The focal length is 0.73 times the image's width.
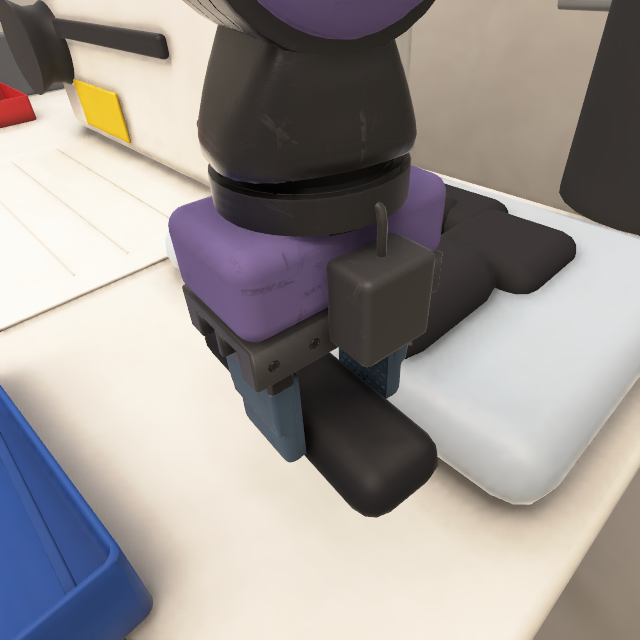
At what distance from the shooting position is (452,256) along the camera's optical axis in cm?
44.8

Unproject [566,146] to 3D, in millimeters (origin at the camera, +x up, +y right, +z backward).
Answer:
(834, 1185, -2269)

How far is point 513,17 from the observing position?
2.181m

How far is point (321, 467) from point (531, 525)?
0.762 feet

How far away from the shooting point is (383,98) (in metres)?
0.129

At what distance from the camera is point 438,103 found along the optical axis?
2.662 meters

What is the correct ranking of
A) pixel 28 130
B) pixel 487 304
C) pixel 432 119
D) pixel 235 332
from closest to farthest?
1. pixel 235 332
2. pixel 487 304
3. pixel 28 130
4. pixel 432 119

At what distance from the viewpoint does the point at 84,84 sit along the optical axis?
1.020 metres

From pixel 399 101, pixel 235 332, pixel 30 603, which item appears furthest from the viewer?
pixel 30 603

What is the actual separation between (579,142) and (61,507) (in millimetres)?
813

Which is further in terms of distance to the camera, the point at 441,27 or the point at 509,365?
the point at 441,27

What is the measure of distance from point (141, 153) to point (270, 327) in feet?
3.362

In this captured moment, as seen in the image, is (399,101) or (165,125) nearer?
(399,101)

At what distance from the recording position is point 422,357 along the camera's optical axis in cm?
40.5

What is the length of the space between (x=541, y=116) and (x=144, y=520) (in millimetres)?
2540

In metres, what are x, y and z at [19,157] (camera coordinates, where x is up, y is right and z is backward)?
(0.365, -0.676, -1.062)

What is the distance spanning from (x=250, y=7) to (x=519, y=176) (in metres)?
2.725

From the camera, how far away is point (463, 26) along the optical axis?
2.366 m

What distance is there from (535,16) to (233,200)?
2.571 m

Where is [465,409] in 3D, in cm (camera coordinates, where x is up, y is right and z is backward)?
(-6.9, 11.2, -36.2)

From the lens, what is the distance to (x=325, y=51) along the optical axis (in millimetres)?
117

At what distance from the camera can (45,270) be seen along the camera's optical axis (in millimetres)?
672

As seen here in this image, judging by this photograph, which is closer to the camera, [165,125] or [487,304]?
[487,304]
